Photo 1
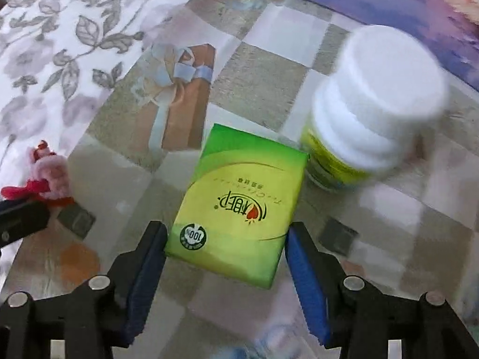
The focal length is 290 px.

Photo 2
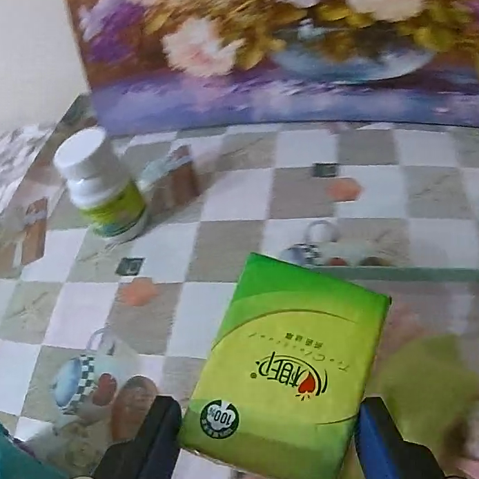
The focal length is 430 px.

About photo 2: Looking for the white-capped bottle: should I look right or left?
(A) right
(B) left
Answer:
B
